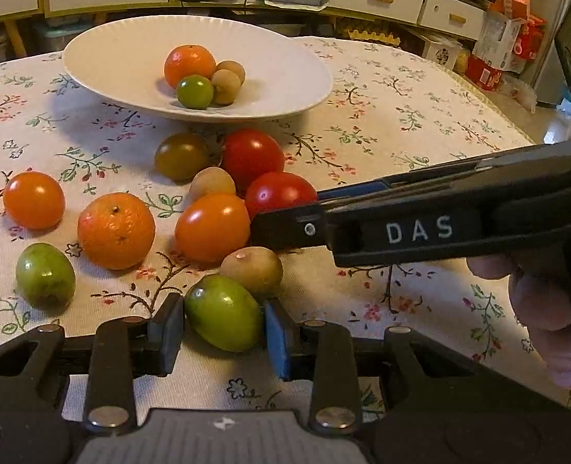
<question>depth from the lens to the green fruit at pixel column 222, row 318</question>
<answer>About 13.8 cm</answer>
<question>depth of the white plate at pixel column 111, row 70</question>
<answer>About 25.6 cm</answer>
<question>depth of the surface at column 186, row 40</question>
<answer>About 32.0 cm</answer>
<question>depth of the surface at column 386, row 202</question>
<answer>About 11.2 cm</answer>
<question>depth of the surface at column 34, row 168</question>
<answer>About 19.8 cm</answer>
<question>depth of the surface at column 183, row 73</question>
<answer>About 26.5 cm</answer>
